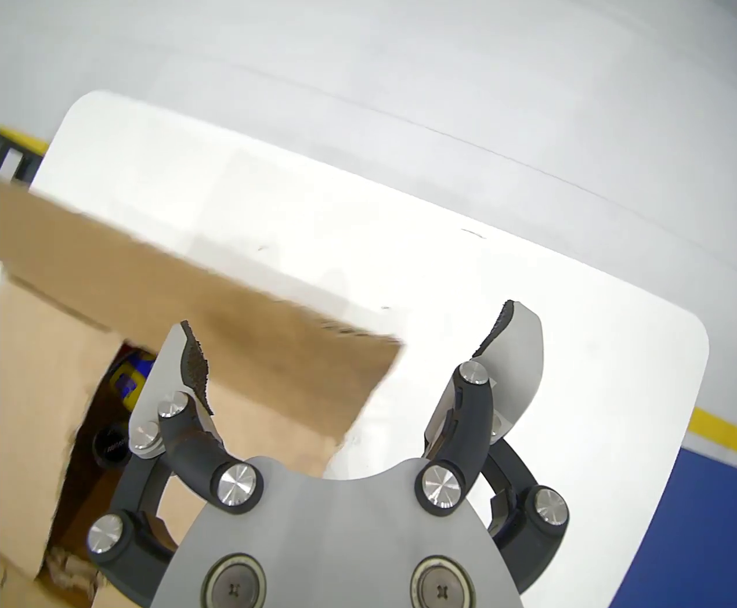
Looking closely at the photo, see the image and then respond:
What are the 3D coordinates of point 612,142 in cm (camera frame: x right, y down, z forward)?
(97.8, -64.5, 110.5)

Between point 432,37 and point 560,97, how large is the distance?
578 millimetres

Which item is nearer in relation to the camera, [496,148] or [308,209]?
[308,209]

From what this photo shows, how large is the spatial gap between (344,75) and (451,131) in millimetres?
483

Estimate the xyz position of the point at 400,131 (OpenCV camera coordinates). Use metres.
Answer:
(0.109, -0.662, 1.074)

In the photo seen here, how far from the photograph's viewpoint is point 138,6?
3.538 ft

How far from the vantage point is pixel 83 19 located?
106.9 centimetres

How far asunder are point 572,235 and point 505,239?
0.946 metres

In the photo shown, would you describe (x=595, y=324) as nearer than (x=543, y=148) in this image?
Yes

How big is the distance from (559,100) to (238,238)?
55.63 inches

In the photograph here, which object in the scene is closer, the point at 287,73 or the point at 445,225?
the point at 445,225

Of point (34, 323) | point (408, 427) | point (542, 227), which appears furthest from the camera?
point (542, 227)

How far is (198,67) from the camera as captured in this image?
42.18 inches

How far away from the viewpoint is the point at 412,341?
0.355m

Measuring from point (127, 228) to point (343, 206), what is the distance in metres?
0.293

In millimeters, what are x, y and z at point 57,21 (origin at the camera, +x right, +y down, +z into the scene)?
(-1519, -1411, 1069)

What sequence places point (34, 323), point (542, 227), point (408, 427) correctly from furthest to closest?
point (542, 227)
point (408, 427)
point (34, 323)

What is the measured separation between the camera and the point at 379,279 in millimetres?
357

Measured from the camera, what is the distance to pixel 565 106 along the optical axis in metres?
1.106

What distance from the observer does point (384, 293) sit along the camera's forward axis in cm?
35.7

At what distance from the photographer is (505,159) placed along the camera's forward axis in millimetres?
1084

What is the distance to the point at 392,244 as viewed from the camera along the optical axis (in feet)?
1.177
